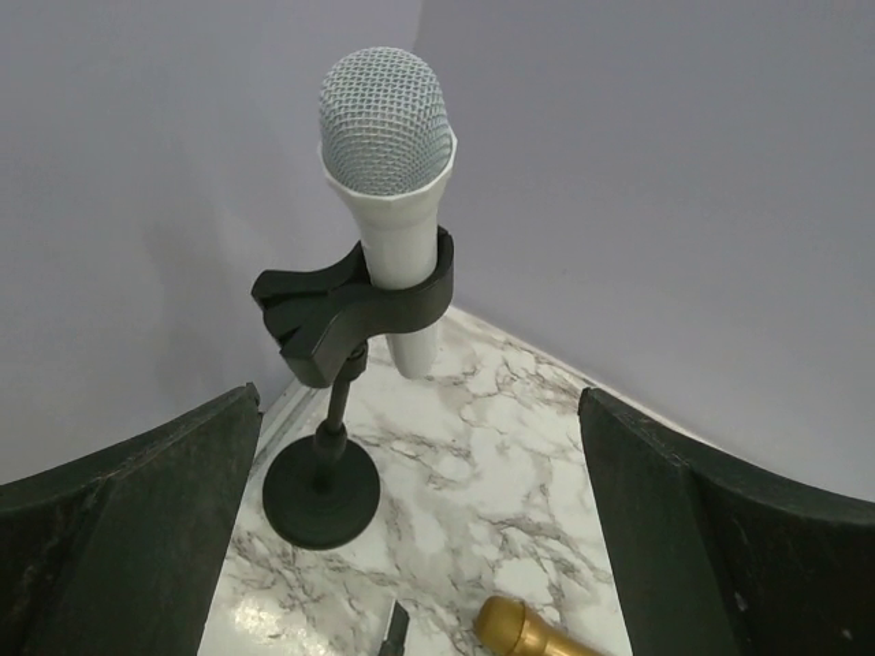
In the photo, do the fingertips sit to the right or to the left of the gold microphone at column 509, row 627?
left

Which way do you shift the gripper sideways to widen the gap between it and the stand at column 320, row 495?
right

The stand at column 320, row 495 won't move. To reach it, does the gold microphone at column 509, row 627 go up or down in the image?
up

